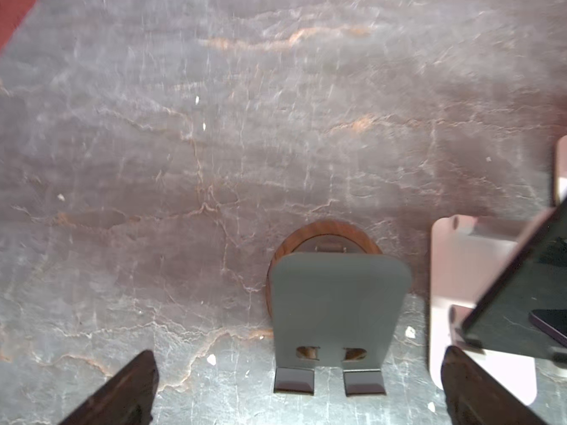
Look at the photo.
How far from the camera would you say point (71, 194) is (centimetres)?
That's 26.4 centimetres.
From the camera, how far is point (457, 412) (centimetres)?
Depth: 8.5 centimetres.
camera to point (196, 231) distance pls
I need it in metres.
Depth: 0.241 metres.
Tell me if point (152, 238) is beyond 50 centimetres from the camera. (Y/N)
N
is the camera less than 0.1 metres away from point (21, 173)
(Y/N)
N
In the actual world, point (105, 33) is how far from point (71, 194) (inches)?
About 6.7 inches.
